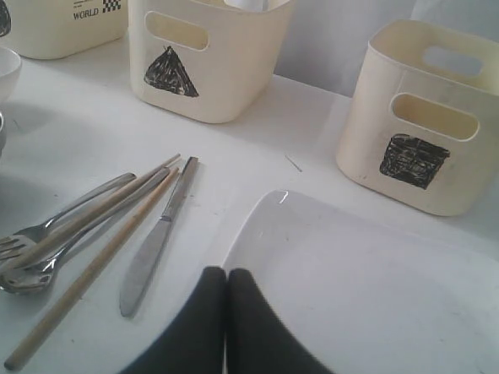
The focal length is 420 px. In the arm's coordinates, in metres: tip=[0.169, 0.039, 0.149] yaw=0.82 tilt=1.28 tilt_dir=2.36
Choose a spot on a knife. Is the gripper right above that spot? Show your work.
Knife: at (154, 245)
Where the gripper would land: below the picture
Offset right in the picture ~ -0.041 m
Offset up in the picture ~ 0.183 m
Picture right, in the arm's axes = (cos(yaw), sin(yaw)) = (cos(0.82), sin(0.82)) = (0.682, 0.731)
Picture up, in the arm's axes = (-sin(yaw), cos(yaw)) = (-0.731, 0.682)
Move = offset right * picture right + offset up * picture up = -0.041 * (0.682, 0.731) + 0.183 * (-0.731, 0.682) = (-0.162, 0.095) m
Target = tip + move = (0.169, 0.039) + (-0.162, 0.095) = (0.007, 0.134) m
Length of the move = sqrt((-0.162)**2 + 0.095**2) = 0.188 m
Lined up (within 0.02 m)? 0.188 >= 0.02, so no
